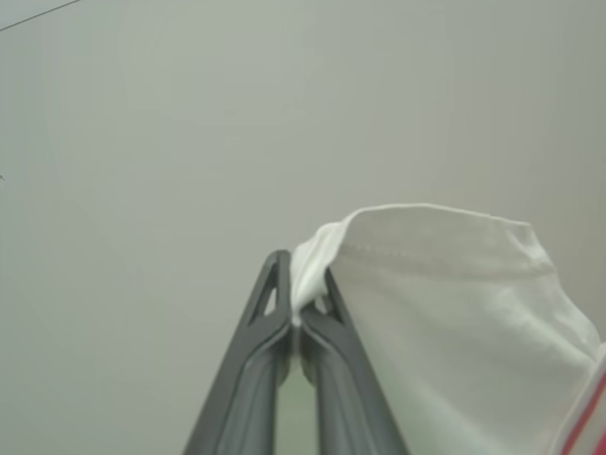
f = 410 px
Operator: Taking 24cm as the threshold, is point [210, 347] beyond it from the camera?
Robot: Yes
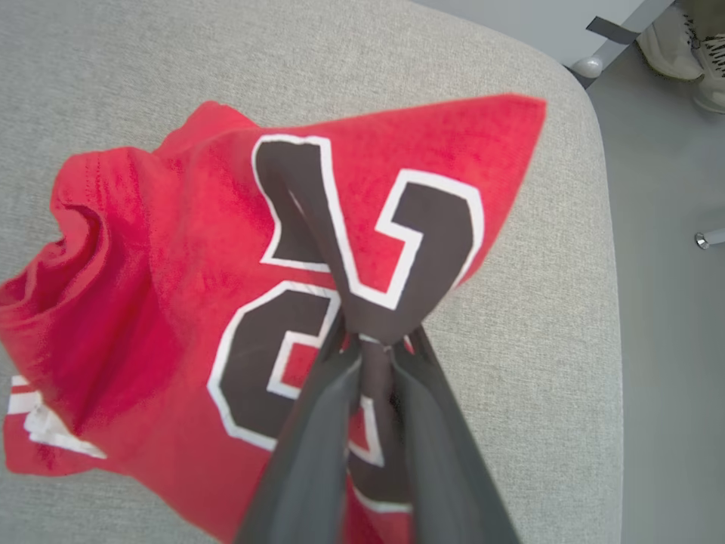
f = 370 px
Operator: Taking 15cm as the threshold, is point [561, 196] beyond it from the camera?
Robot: Yes
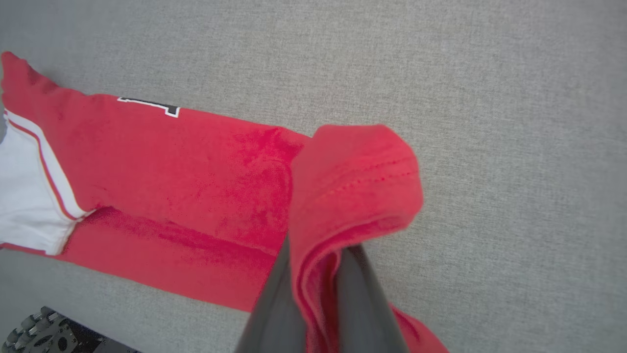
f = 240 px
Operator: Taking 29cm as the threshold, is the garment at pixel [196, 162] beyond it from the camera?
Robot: No
